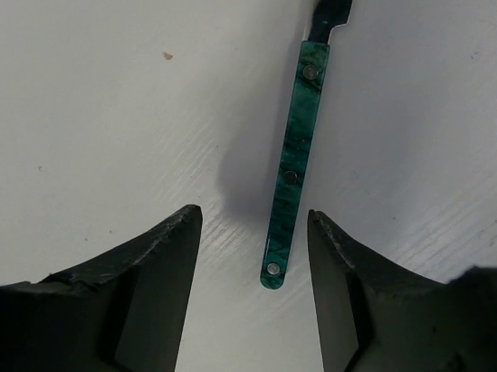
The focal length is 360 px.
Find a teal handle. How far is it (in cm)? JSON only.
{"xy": [313, 58], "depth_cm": 14.6}
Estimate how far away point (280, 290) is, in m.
0.182
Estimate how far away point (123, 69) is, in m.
0.165
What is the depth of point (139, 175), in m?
0.177
